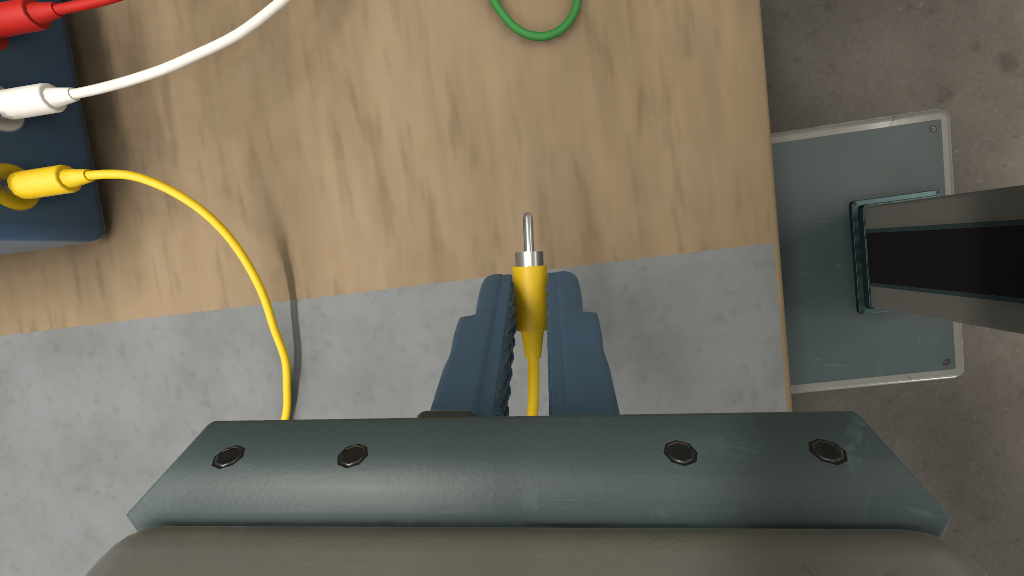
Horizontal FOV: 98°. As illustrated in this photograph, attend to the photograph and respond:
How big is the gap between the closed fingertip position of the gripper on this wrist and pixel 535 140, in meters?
0.10

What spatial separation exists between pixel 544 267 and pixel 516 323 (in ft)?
0.07

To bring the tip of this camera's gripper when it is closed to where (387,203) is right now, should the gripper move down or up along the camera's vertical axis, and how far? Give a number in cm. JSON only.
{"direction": "up", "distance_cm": 4.8}

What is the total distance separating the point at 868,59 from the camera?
0.93 m

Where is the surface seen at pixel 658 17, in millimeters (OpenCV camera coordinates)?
(72, -133, 221)

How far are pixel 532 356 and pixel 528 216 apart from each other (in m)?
0.05

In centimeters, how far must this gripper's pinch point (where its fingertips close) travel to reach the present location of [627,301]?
8.8

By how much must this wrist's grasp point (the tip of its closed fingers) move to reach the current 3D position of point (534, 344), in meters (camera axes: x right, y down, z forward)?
(0.001, 0.017, -0.004)

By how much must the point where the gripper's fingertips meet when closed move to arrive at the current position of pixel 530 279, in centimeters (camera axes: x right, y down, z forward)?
(-0.1, -0.6, -0.9)

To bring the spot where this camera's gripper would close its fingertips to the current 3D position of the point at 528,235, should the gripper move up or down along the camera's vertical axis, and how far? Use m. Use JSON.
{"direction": "up", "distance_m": 0.022}

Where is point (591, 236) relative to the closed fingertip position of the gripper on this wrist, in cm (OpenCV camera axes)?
(3.4, -3.0, 6.9)

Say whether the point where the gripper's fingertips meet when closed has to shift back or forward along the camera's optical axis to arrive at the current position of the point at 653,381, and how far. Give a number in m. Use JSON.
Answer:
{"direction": "forward", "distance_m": 0.073}

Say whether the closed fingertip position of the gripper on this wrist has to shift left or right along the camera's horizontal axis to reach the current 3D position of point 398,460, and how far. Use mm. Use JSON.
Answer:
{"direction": "left", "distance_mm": 25}

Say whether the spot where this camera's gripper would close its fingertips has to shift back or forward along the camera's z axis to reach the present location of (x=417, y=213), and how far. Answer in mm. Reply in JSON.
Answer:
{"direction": "forward", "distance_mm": 75}

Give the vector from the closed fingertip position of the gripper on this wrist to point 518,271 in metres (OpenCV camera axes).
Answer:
(-0.005, -0.009, -0.007)

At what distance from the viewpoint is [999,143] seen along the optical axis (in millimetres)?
921

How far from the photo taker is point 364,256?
24.3 cm

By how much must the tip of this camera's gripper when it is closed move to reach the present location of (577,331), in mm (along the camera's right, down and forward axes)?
(11, 8, -42)

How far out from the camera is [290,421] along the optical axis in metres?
0.08
